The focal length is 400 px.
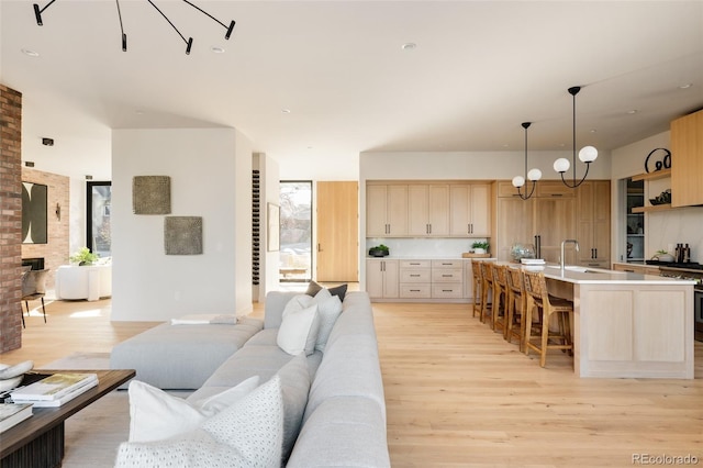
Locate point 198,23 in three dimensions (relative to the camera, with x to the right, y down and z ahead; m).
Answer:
(-1.11, -1.52, 2.90)

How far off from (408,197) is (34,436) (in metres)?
6.56

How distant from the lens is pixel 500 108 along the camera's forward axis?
4848mm

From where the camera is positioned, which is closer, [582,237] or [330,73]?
[330,73]

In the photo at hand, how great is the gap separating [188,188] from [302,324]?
3.94m

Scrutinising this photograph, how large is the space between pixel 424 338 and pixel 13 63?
4984mm

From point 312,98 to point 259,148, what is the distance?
2.90 meters

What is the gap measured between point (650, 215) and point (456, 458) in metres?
5.95

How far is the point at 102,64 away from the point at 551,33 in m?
3.79

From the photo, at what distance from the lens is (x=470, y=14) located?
2.78 metres

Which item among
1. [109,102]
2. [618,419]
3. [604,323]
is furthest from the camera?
[109,102]

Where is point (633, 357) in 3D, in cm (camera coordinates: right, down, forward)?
(251, 110, 357)

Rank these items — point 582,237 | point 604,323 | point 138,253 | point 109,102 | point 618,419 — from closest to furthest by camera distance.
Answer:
point 618,419 → point 604,323 → point 109,102 → point 138,253 → point 582,237

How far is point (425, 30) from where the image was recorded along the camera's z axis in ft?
9.82

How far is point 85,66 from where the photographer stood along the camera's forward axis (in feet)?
12.0

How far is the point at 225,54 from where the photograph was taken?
3391mm

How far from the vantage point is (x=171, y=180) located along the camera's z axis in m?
5.81

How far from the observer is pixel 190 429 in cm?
99

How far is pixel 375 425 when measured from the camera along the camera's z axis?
1048 mm

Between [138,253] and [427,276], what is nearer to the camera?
[138,253]

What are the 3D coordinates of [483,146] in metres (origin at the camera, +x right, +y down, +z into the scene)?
(2.29, -1.51, 6.94)

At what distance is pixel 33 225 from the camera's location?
28.9ft

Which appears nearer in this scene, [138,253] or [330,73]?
[330,73]
